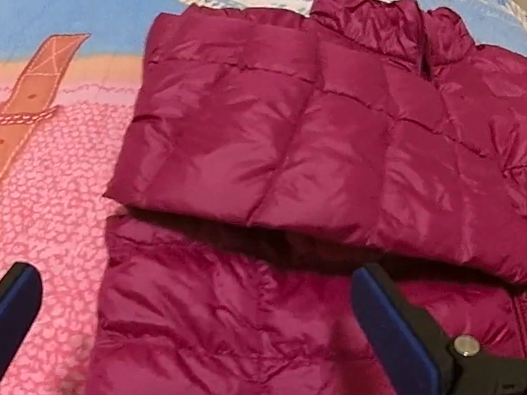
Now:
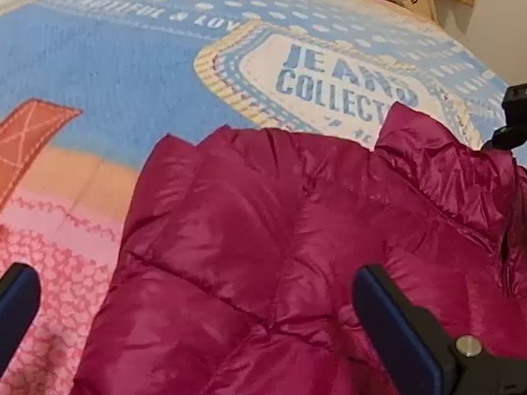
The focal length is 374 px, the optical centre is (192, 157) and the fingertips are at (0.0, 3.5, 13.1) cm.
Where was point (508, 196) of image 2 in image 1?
[415, 28]
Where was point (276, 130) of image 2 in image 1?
[231, 9]
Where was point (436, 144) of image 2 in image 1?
[353, 3]
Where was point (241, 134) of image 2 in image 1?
[205, 9]
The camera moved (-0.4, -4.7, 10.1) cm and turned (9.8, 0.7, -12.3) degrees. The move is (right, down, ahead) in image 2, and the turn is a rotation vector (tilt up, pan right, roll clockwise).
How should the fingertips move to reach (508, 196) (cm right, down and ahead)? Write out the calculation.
Match in image 1: (415, 28)
Lens distortion: too large to triangulate
Depth ~ 18.3 cm
Right of the camera ~ 21.2 cm
Down from the camera ~ 2.6 cm
From the fingertips = (right, down, depth) - fingertips = (21.2, 2.6, 18.3) - (0.0, 3.5, 13.1) = (21.2, -0.9, 5.2) cm
If I closed now, would that point be between the fingertips? no
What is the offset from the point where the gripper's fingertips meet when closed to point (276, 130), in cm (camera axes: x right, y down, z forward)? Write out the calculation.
Match in image 1: (231, 9)
Lens distortion: too large to triangulate
Depth ~ 19.6 cm
Right of the camera = (x - centre x) * depth / focal length = (276 - 192) * 19.6 / 374 = 4.4 cm
Down from the camera = (y - centre y) * depth / focal length = (130 - 157) * 19.6 / 374 = -1.4 cm
From the fingertips = (right, down, depth) - fingertips = (4.4, -1.4, 19.6) - (0.0, 3.5, 13.1) = (4.4, -4.9, 6.5) cm
If I closed now, would that point be between the fingertips? no
